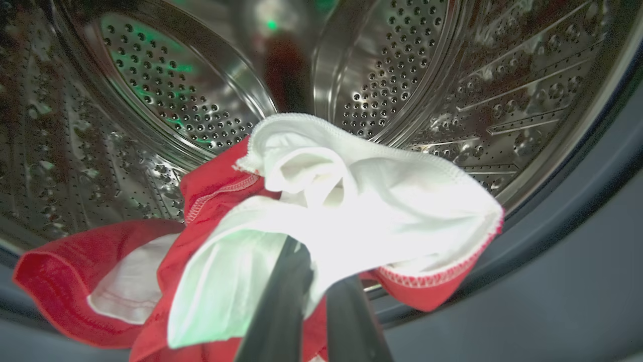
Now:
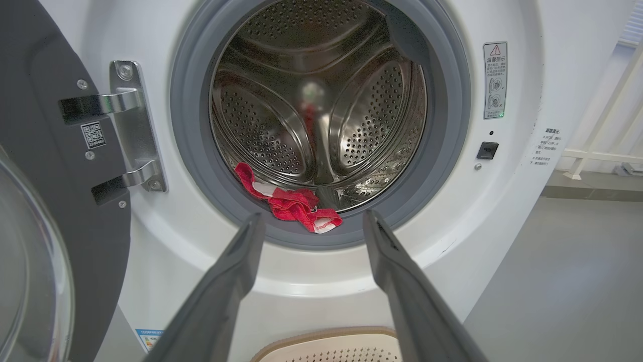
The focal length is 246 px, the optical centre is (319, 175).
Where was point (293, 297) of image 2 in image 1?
out of view
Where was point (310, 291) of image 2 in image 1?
out of view
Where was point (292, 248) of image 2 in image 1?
out of view
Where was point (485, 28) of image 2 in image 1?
out of view
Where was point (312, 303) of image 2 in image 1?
out of view
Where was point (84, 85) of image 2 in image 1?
out of view
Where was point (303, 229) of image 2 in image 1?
out of view
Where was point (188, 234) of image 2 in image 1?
out of view
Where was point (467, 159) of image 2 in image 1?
out of view
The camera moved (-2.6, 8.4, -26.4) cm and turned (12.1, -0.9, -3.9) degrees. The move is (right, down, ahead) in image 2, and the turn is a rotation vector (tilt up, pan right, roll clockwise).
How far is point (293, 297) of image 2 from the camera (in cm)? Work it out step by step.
Match in image 1: out of view, so can't triangulate
Depth by eye ~ 35.2 cm
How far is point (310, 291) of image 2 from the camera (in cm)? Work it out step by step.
Match in image 1: out of view, so can't triangulate
Depth by eye ~ 35.9 cm
